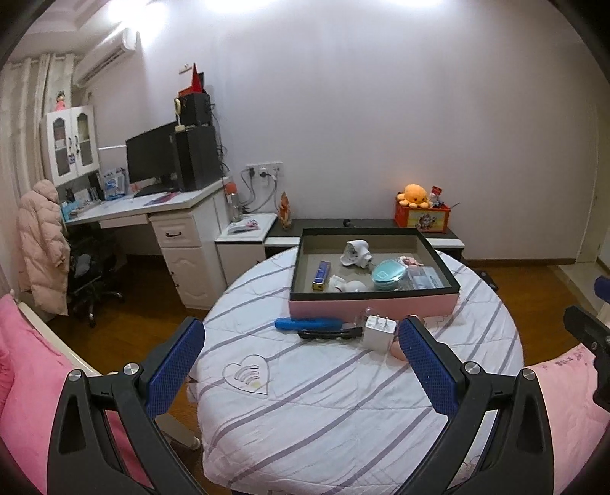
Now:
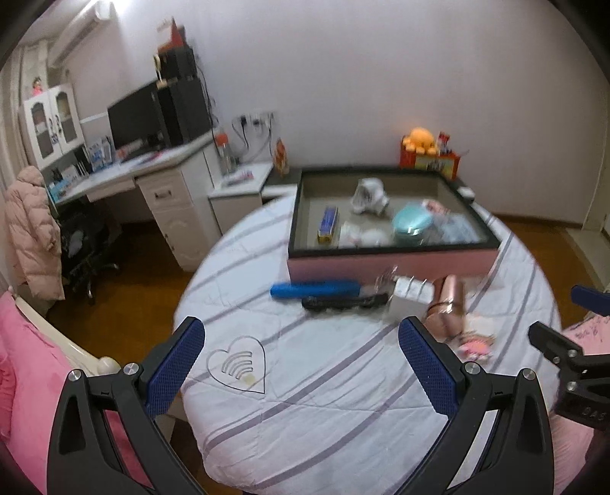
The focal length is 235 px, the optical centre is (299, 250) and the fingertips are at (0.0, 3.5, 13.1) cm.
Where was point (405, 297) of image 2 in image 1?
[373, 328]
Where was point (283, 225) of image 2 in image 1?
[286, 274]
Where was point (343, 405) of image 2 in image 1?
[325, 404]
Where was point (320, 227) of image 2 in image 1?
[315, 276]
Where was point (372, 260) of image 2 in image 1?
[353, 302]
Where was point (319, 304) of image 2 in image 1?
[311, 334]
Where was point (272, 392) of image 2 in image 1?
[273, 393]
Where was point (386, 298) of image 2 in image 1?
[361, 331]
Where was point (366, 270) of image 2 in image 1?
[347, 311]
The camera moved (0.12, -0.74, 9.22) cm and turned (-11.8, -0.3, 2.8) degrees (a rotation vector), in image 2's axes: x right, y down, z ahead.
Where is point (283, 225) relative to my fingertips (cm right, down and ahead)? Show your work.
Same point in image 1: (286, 274)
Lens distortion: small
With the camera's turn undone = (286, 274) rotated by (11.8, 0.3, -2.8) degrees = (287, 226)
Disparity in x = 287 - 283 = 4 px, too small to triangulate
Estimated depth ~ 38.4 cm
Right of the camera ~ -2.5 cm
Down from the camera ~ -4.2 cm
Offset = (right, down, depth) - fingertips = (-2.5, -4.2, 38.4) - (0.0, 3.5, 13.1) = (-2.5, -7.7, 25.3) cm
Between the fingers? no
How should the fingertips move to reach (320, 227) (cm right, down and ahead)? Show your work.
Same point in image 1: (315, 276)
Lens distortion: small
With the camera's turn undone = (315, 276) rotated by (11.8, 0.3, -2.8) degrees = (316, 227)
Disparity in x = 316 - 320 = -4 px, too small to triangulate
Estimated depth ~ 33.6 cm
Right of the camera = (x - centre x) * depth / focal length = (320 - 299) * 33.6 / 235 = 3.0 cm
Down from the camera = (y - centre y) * depth / focal length = (227 - 250) * 33.6 / 235 = -3.3 cm
Offset = (right, down, depth) - fingertips = (3.0, -3.3, 33.6) - (0.0, 3.5, 13.1) = (3.0, -6.8, 20.5) cm
Between the fingers? no
